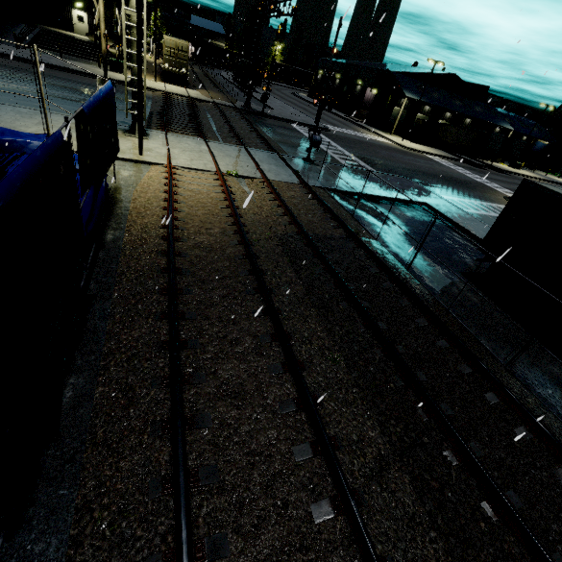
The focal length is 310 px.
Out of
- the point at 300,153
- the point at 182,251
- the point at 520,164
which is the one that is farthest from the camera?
the point at 520,164

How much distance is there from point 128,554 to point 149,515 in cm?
36

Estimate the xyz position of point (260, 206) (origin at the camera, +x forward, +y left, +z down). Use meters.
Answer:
(12.15, 0.79, -2.99)

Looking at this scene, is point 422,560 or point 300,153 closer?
point 422,560

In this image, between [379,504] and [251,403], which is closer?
[379,504]

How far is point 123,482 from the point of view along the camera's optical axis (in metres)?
3.95

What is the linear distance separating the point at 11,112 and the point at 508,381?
68.3 feet

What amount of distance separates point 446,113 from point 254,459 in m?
64.8

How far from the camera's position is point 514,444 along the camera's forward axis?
569 cm

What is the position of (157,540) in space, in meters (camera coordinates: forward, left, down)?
(3.55, 1.37, 2.87)

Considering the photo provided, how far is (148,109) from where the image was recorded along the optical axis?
21.9m

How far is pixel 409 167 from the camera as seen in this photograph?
28558mm

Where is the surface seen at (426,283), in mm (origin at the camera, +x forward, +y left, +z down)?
(10262, -4912, 90)

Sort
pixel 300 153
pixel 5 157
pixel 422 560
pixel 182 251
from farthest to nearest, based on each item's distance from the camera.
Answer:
pixel 300 153
pixel 5 157
pixel 182 251
pixel 422 560

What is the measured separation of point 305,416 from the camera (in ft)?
16.9

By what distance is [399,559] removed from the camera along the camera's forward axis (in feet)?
12.8

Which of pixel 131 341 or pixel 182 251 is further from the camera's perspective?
pixel 182 251

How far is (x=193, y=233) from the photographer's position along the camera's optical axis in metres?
9.01

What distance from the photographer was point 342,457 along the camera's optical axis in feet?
15.5

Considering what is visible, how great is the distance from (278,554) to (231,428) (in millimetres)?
1592

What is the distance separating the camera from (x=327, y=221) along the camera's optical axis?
12217mm

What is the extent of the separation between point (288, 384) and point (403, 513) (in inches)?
95.8

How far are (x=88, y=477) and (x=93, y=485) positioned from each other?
126 millimetres
